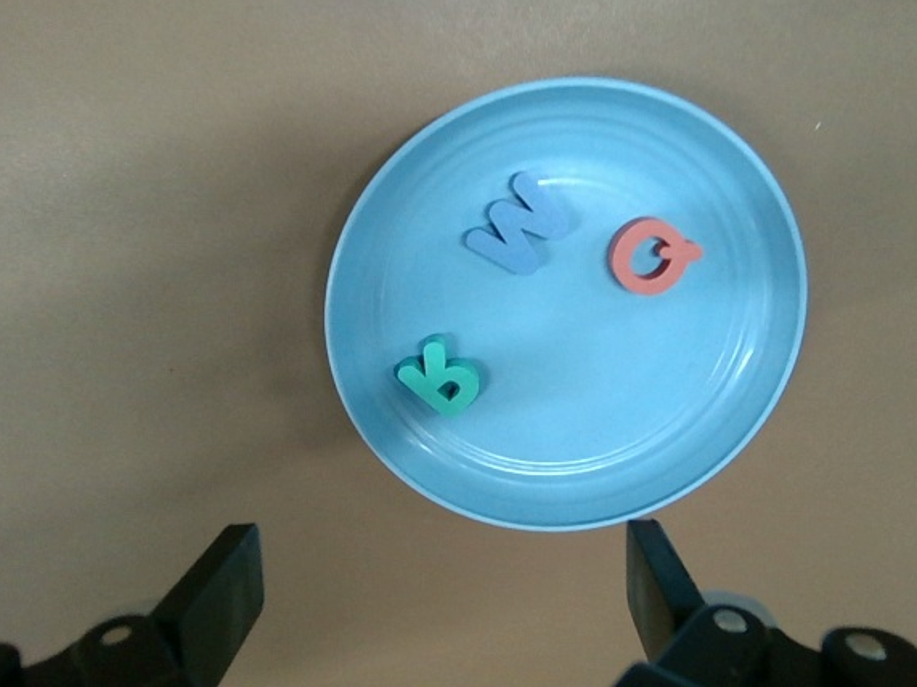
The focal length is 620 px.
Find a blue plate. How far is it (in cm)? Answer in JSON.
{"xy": [644, 382], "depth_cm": 28.5}
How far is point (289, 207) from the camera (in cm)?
25.8
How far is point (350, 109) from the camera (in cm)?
24.6
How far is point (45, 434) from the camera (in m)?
0.285
